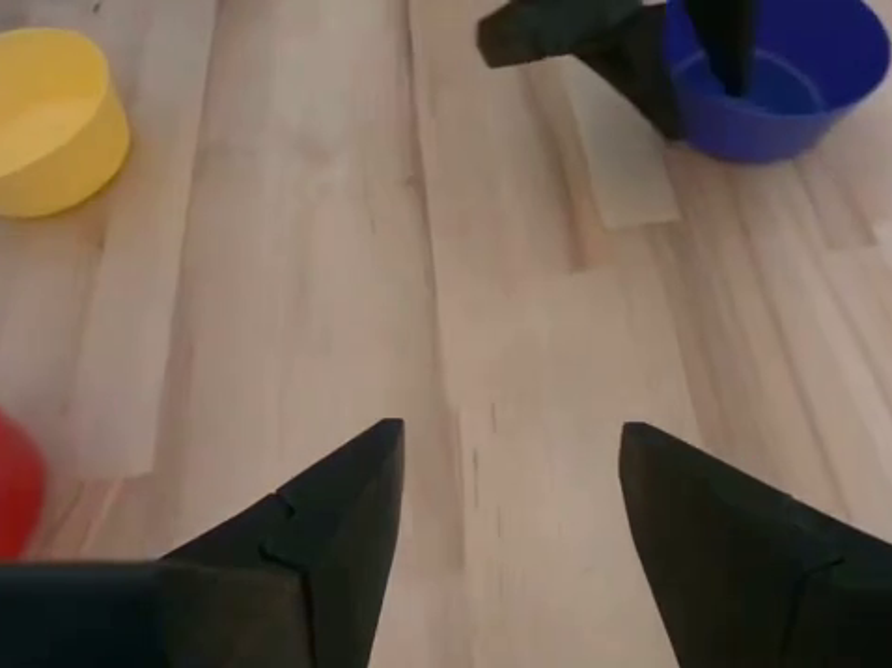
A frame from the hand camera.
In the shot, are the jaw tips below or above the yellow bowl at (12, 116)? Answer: Below
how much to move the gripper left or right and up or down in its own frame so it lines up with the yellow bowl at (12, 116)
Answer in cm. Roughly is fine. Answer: Left 30 centimetres; up 5 centimetres
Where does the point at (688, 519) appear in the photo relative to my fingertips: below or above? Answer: Below
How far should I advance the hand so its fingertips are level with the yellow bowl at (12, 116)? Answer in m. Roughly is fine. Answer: 0.31 metres
